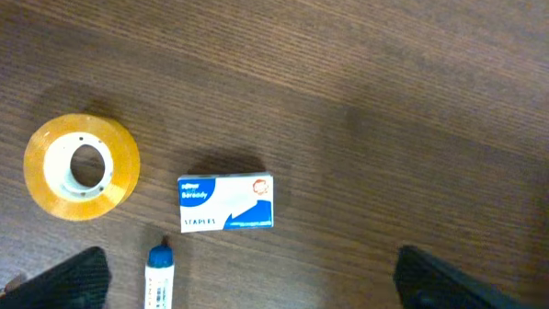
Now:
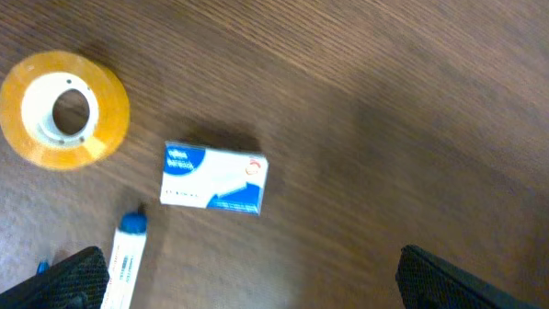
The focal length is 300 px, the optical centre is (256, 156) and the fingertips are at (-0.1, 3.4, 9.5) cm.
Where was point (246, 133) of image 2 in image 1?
[248, 154]
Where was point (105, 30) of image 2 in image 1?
[105, 86]
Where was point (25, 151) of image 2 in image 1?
[52, 208]
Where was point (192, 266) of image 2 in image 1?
[220, 286]
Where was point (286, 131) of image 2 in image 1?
[284, 145]
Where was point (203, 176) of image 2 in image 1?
[217, 201]
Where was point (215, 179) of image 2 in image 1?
[227, 202]
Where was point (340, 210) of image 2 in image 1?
[348, 209]
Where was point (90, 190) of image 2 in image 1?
[115, 233]
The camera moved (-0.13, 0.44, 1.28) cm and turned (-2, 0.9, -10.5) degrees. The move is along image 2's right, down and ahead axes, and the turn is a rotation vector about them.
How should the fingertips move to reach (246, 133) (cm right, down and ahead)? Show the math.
In image 1: (248, 154)
Lens distortion: small
Without the rotation = (248, 154) rotated by (2, -0.9, 10.5) degrees = (245, 142)
Shift in y = 142 − 133 = 9 px, too small to triangulate
Depth by eye ≈ 16.9 cm
Right of the camera = (x − centre x) × depth ÷ focal length = (246 − 256) × 16.9 ÷ 300 = -0.6 cm
Down from the camera = (y − centre y) × depth ÷ focal length = (133 − 156) × 16.9 ÷ 300 = -1.3 cm
From the fingertips = (right, down, depth) − fingertips = (-0.6, -1.3, 16.9) − (-0.1, 3.4, 9.5) = (-0.5, -4.7, 7.4) cm
Would the fingertips close on that exact spot? no
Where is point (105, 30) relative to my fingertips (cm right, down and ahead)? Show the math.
In image 1: (105, 86)
Lens distortion: small
Without the rotation = (105, 86) rotated by (2, -0.9, 10.5) degrees = (114, 47)
Shift in y = 47 − 30 = 17 px
Pixels from centre = 47 − 156 = -109 px
Depth = (focal length × move down − pixels from centre × move ahead) ÷ shift = (300 × 0.44 − (-109) × 1.28) ÷ 17 = (132 − (-139.52)) ÷ 17 = 271.52 ÷ 17 = 16.0 cm
Right of the camera ≈ -8.2 cm
Down from the camera ≈ -6.8 cm
From the fingertips = (right, down, depth) − fingertips = (-8.2, -6.8, 16.0) − (-0.1, 3.4, 9.5) = (-8.1, -10.2, 6.5) cm
Would the fingertips close on that exact spot? no
